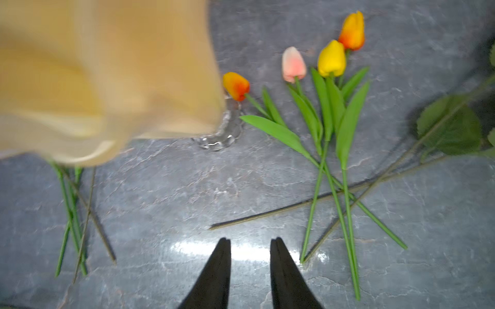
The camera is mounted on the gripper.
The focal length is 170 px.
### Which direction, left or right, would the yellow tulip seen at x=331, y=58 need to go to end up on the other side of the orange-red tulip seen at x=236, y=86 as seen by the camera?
Left

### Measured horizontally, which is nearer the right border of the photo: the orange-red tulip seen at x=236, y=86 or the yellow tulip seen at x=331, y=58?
The yellow tulip

